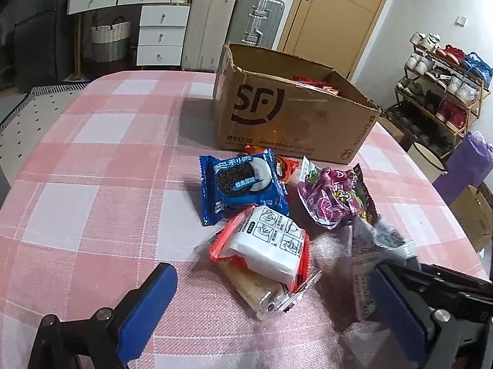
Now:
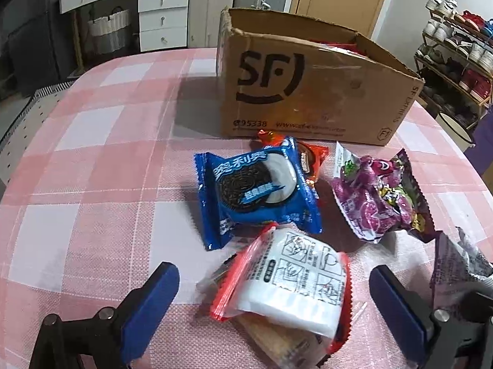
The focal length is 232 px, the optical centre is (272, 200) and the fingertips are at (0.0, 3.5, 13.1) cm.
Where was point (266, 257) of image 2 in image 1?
[249, 220]
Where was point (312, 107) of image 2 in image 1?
[287, 130]
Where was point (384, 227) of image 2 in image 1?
[336, 217]
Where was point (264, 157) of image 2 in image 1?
[250, 159]
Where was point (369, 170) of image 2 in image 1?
[326, 176]
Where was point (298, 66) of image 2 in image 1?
[279, 98]
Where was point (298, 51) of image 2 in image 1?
[281, 87]
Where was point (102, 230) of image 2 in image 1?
[118, 206]
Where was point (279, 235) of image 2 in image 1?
[258, 209]
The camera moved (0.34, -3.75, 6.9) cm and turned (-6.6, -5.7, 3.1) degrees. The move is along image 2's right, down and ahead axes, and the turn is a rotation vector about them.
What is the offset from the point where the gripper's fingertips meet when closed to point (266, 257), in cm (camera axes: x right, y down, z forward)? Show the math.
Same point in image 1: (249, 220)
Lens distortion: small
Corrected for the turn = (249, 220) rotated by (6.6, 5.7, -3.1) degrees = (273, 194)
Parallax in y = 194 - 257 = -63 px
Pixels from centre = 194 - 200 = -6 px
Depth = (focal length × move down - pixels from centre × move ahead) / parallax = (232 × (-3.75) - (-6) × 6.9) / (-63) = (-870 - (-41.4)) / (-63) = -828.6 / (-63) = 13.2 cm
Right of the camera ≈ -0.3 cm
Down from the camera ≈ 3.4 cm
Offset = (right, down, depth) - fingertips = (-0.3, 3.4, 13.2) - (0.0, 3.5, 13.1) = (-0.3, -0.1, 0.1) cm
Would the fingertips close on that exact spot? yes
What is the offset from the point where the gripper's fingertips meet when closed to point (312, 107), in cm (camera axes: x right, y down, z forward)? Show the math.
Same point in image 1: (287, 130)
Lens distortion: too large to triangulate
Estimated depth ≈ 24.0 cm
Right of the camera ≈ 4.4 cm
Down from the camera ≈ -10.2 cm
Offset = (right, down, depth) - fingertips = (4.4, -10.2, 24.0) - (0.0, 3.5, 13.1) = (4.4, -13.7, 10.9) cm
Would the fingertips close on that exact spot? no
